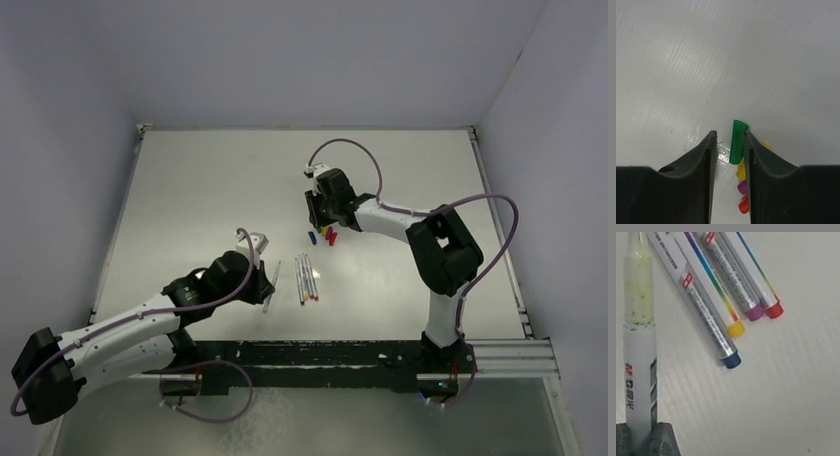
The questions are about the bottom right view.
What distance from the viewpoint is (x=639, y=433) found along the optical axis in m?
0.131

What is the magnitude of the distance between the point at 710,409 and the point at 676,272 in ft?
0.241

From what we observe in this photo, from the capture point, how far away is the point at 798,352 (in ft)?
0.873

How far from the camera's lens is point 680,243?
222 millimetres

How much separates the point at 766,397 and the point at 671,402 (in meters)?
0.058

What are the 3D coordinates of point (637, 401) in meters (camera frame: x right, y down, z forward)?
(-0.027, 0.017, 0.129)

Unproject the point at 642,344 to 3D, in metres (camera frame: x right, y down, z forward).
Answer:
(-0.025, 0.000, 0.126)

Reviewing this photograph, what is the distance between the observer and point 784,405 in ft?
0.860

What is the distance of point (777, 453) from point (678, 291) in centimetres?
11.0

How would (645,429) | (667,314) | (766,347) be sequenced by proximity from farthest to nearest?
(766,347)
(667,314)
(645,429)

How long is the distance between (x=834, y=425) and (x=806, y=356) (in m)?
0.049

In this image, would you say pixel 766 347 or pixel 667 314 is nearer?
pixel 667 314

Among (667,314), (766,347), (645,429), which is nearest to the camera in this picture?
(645,429)

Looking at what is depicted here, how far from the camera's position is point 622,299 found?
8.27 inches

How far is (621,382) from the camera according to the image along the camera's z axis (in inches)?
8.28

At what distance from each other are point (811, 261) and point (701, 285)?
0.250ft

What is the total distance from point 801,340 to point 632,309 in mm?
160

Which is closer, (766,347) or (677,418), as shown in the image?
(677,418)

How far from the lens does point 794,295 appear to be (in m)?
0.264

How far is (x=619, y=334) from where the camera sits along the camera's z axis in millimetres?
210

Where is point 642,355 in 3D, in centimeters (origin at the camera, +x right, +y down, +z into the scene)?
(-2.5, 0.3, 12.7)

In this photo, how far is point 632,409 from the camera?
130mm
